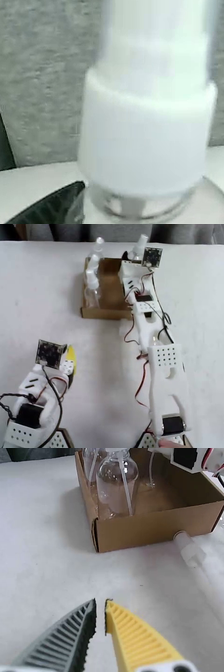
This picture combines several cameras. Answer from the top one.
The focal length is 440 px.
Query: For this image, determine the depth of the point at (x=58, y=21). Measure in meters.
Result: 0.226 meters
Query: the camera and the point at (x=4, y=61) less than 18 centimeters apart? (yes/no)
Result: no
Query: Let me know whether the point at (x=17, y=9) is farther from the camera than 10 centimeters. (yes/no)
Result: yes
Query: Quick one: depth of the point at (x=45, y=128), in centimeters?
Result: 25.8 centimeters
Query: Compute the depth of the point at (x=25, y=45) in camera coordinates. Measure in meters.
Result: 0.231 meters
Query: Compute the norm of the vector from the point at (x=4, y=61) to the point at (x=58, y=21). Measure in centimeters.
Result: 3.7 centimeters
